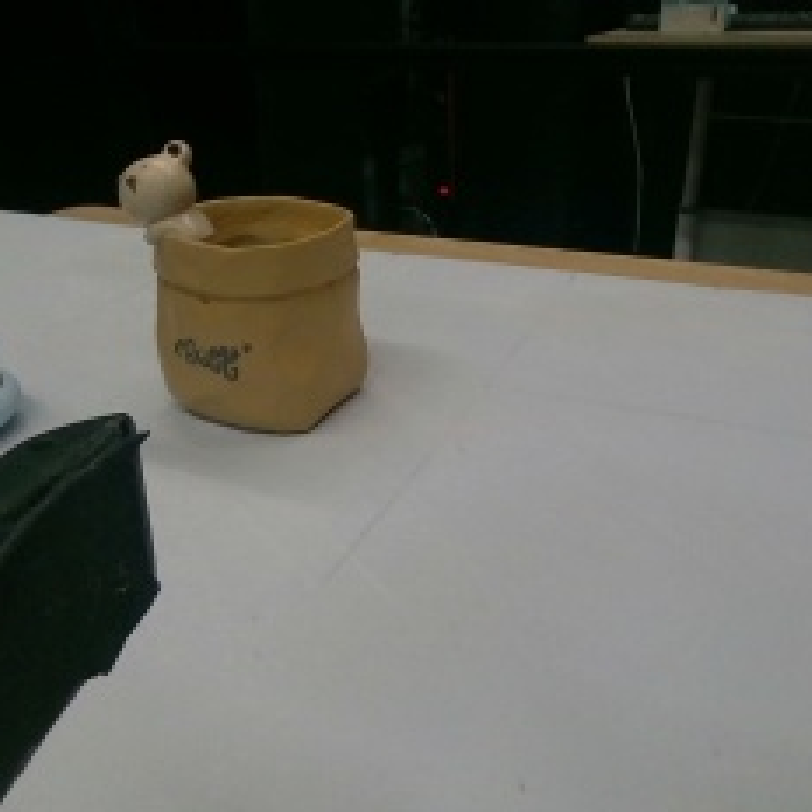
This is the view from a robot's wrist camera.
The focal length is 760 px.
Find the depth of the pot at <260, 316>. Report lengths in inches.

10.8

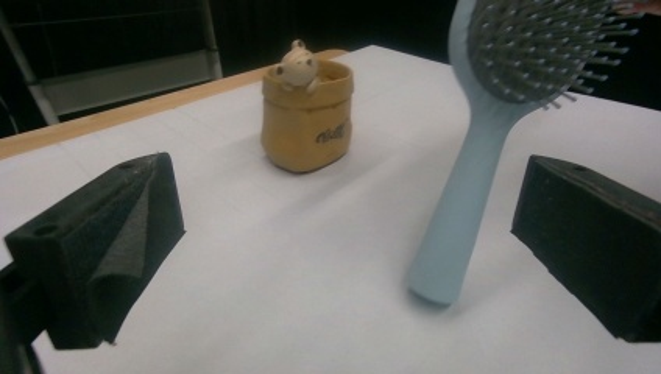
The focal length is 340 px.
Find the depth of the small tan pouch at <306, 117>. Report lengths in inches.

10.5

